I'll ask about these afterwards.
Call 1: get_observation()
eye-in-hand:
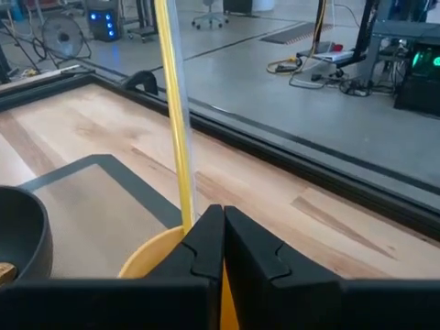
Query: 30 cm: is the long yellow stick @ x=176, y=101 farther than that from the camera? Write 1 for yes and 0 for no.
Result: 0
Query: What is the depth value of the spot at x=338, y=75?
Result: 329 cm
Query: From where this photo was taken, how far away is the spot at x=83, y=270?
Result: 26 cm
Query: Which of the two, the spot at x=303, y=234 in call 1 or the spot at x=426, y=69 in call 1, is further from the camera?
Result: the spot at x=426, y=69 in call 1
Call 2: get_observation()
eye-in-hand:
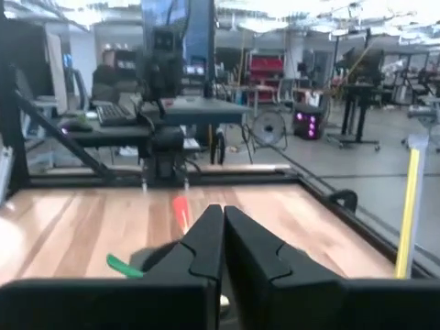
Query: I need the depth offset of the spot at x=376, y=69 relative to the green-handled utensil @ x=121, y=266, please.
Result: 471 cm
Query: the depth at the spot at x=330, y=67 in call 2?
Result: 556 cm
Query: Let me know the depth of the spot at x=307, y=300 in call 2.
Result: 5 cm
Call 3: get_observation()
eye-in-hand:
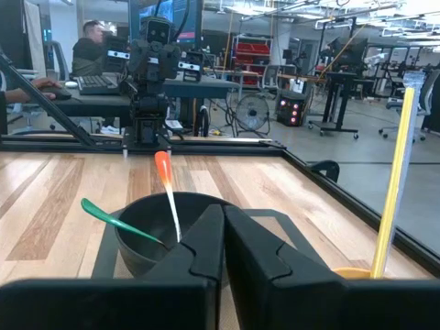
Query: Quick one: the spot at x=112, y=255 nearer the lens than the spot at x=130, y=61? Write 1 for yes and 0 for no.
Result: 1
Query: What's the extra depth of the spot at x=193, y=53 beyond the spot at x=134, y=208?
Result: 26 cm
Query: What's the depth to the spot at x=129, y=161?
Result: 69 cm
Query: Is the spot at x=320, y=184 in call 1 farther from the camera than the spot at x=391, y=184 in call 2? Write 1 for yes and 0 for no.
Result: 0
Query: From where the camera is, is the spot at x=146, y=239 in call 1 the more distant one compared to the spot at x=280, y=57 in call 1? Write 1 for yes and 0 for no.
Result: 0
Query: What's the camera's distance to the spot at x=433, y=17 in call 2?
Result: 542 cm
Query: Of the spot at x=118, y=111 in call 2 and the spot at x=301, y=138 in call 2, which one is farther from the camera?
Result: the spot at x=301, y=138 in call 2
